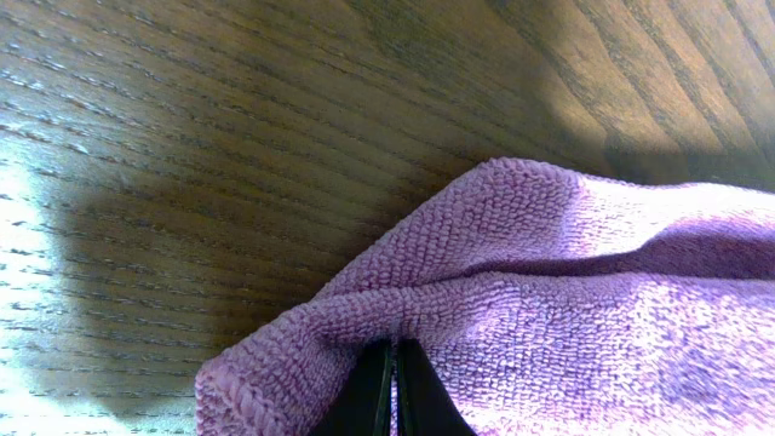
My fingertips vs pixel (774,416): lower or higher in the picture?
higher
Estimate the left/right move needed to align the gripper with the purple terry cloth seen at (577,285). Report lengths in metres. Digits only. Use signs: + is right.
+0.051
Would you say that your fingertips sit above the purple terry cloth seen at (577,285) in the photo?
no
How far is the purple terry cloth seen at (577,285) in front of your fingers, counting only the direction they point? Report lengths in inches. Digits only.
0.6
